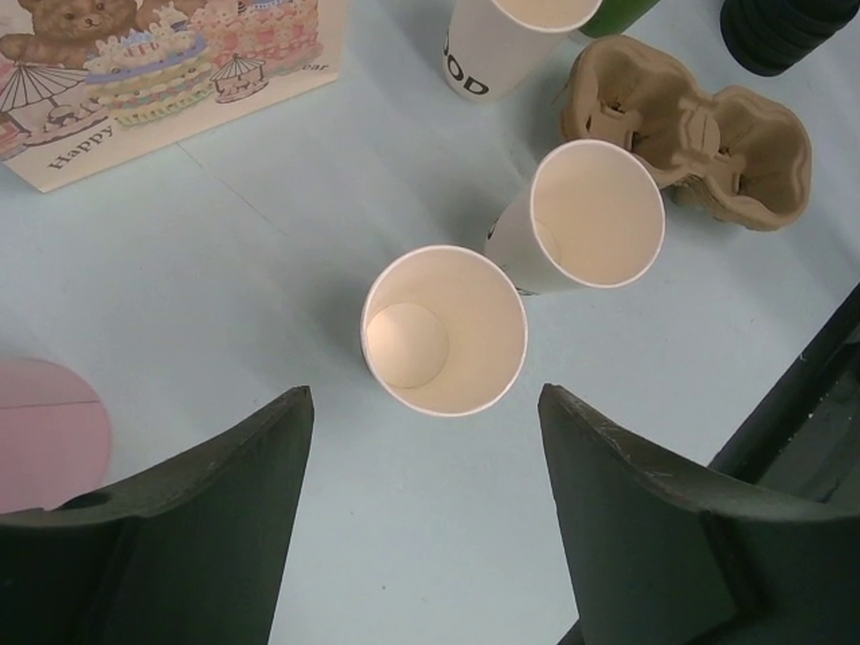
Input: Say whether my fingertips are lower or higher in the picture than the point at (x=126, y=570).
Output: Higher
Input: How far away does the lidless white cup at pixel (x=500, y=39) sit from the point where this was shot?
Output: 32.3 cm
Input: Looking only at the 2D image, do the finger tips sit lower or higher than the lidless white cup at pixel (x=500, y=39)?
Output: Lower
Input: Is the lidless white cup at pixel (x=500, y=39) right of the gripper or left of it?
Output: Right
